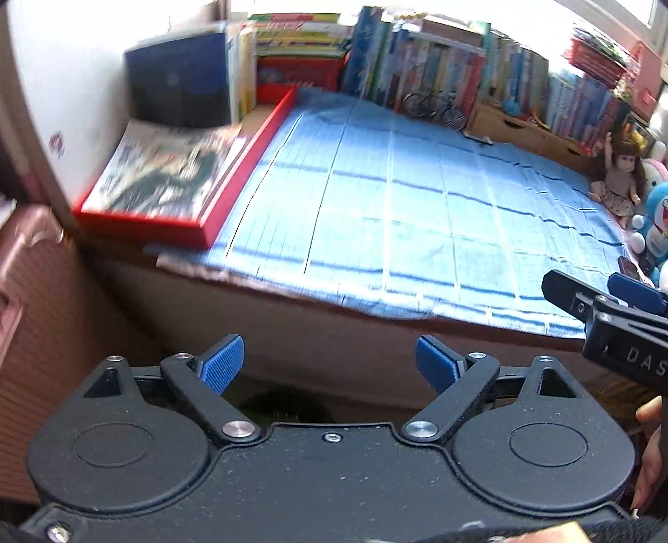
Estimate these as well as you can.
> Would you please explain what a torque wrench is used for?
A torque wrench is used to tighten bolts or nuts to a specific torque.
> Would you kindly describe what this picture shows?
A black gripper with blue pads is in front of a bright window ledge covered with a blue checked cloth, with rows of books, a red box, a doll and plush toys around it.
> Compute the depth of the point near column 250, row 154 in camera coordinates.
0.491 m
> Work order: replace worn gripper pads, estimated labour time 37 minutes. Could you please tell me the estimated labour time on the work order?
37 minutes
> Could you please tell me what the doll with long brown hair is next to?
The doll is next to some plush toys, on the right side of the photo.
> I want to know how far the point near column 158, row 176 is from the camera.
0.426 m
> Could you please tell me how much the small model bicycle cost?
I'm sorry, but the photo can't show what the bicycle cost.
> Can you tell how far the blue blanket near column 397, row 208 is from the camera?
0.494 m
